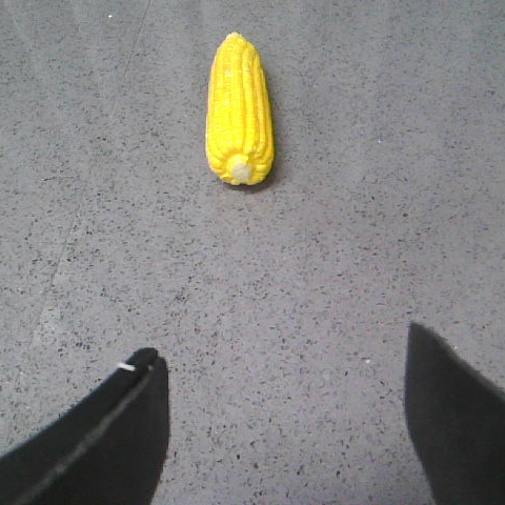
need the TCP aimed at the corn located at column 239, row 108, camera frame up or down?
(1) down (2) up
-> 2
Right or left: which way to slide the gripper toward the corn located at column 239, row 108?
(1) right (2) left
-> 2
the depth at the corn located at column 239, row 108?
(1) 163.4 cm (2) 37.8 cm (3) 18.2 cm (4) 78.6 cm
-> 2
